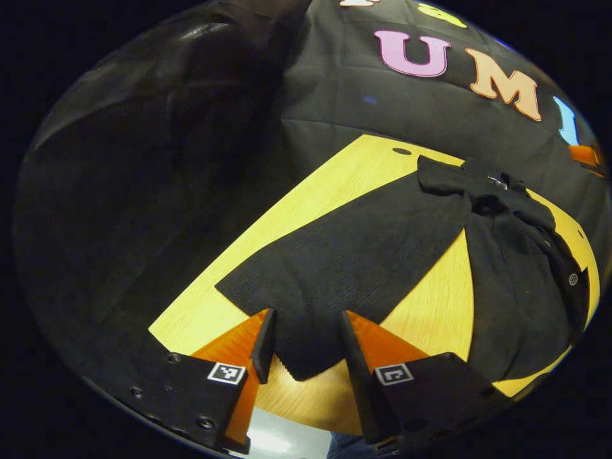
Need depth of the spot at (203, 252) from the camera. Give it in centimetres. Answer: 48.5
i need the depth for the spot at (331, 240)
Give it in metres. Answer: 0.181
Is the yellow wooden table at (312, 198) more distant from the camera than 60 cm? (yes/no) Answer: No.
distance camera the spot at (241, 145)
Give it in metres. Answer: 0.544
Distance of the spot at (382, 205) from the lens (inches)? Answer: 8.8
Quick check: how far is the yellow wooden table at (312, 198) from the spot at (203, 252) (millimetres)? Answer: 391
